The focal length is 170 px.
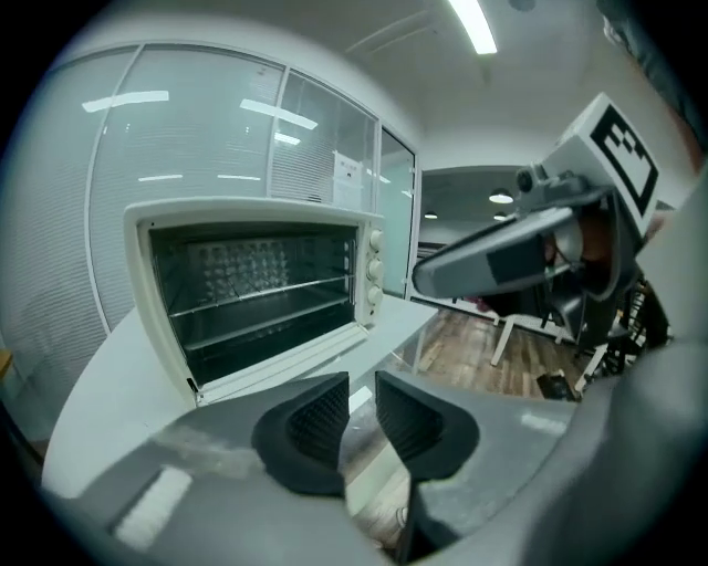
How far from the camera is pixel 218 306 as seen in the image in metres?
0.323

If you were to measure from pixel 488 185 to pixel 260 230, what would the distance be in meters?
4.937

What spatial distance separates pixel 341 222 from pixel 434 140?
2.769m

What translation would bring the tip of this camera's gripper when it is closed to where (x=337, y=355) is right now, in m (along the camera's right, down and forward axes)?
(-0.047, 0.077, 0.190)

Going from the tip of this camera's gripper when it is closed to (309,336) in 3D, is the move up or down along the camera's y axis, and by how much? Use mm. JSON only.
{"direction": "down", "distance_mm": 47}

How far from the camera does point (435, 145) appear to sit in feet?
6.071

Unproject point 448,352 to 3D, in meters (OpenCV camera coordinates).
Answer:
(0.834, 0.613, 1.388)

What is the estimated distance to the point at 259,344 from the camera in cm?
27.4

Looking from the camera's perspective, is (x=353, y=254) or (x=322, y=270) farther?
(x=322, y=270)

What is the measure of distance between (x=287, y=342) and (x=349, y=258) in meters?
0.208

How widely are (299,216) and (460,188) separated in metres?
5.151

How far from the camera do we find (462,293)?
0.281 ft

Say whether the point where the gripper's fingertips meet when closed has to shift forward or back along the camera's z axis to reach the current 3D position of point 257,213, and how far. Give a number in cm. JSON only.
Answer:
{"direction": "forward", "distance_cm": 6.8}

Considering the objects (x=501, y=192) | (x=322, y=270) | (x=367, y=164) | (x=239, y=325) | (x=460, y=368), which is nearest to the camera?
(x=239, y=325)

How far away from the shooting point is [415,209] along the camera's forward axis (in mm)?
2240

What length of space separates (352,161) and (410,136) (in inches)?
50.34

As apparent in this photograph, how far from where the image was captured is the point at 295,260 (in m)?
0.480

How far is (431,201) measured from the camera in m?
4.769

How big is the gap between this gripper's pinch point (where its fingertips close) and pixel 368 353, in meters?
0.225

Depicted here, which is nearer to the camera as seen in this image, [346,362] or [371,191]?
[346,362]

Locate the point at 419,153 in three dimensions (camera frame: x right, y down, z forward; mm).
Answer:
(889, -1946, 1979)

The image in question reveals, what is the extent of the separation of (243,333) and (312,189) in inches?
47.31

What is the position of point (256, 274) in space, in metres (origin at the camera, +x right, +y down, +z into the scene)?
(-0.270, -0.030, 0.400)

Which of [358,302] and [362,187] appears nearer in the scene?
[358,302]

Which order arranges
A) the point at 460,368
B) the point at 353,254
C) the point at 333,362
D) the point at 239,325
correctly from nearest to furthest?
1. the point at 239,325
2. the point at 333,362
3. the point at 353,254
4. the point at 460,368

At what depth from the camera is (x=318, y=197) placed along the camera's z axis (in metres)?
1.158

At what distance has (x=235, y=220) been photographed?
0.164 metres
